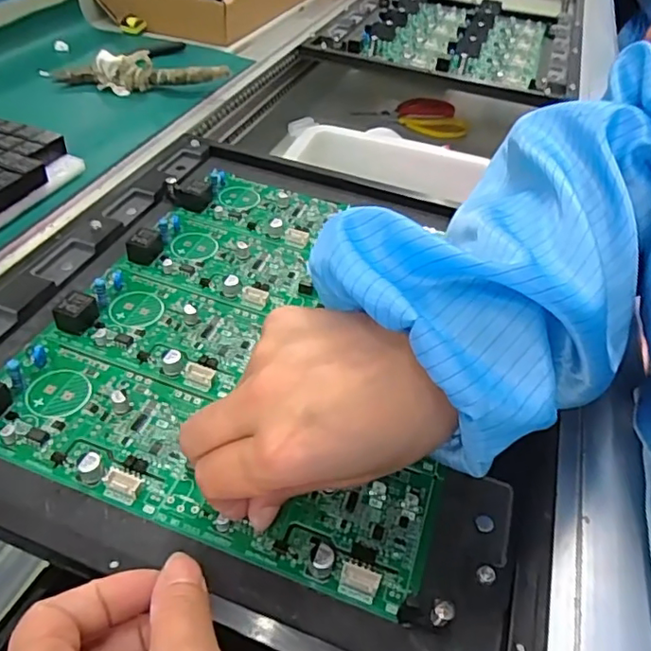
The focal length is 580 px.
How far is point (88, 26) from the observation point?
2.048 ft

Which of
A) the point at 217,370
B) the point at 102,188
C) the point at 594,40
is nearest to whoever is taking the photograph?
the point at 217,370

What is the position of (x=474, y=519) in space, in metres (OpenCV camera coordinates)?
(0.067, 0.087, 0.265)

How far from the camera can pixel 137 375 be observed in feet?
1.019

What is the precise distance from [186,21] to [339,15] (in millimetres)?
219

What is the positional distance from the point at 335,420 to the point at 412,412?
2.8cm

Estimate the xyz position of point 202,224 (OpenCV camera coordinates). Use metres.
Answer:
(-0.088, -0.072, 0.412)

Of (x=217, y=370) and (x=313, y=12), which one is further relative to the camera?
(x=313, y=12)

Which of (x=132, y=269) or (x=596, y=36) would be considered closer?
(x=132, y=269)

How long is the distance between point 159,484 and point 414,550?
0.117 metres

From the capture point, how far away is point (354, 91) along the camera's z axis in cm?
83.2

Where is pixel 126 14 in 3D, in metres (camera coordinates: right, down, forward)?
(-0.220, -0.344, 0.632)

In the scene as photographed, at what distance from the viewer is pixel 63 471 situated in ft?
0.873

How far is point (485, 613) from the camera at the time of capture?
0.235 m

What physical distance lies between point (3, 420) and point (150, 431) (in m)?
0.071

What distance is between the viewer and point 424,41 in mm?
713

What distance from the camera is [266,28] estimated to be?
0.661m

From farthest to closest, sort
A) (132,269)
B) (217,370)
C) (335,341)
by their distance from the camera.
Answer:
(132,269), (217,370), (335,341)

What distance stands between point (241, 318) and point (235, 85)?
0.318 meters

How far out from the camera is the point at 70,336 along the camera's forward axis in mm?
324

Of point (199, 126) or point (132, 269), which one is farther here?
point (199, 126)

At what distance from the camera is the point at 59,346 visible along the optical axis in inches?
12.55

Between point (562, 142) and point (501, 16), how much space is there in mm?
615
